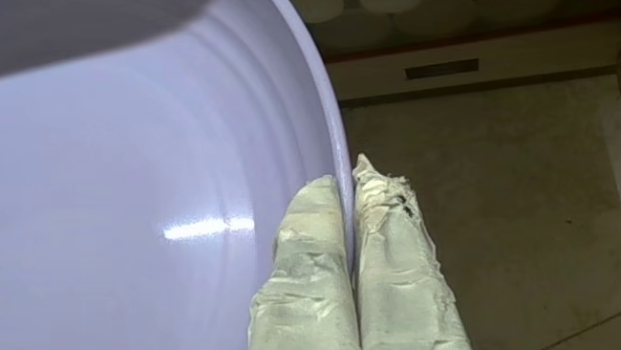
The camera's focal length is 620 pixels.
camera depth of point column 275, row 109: 15.2cm
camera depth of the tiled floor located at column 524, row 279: 64.0cm
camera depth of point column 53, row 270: 17.3cm
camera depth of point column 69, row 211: 17.6cm
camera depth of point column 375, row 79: 64.4cm
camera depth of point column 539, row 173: 66.3cm
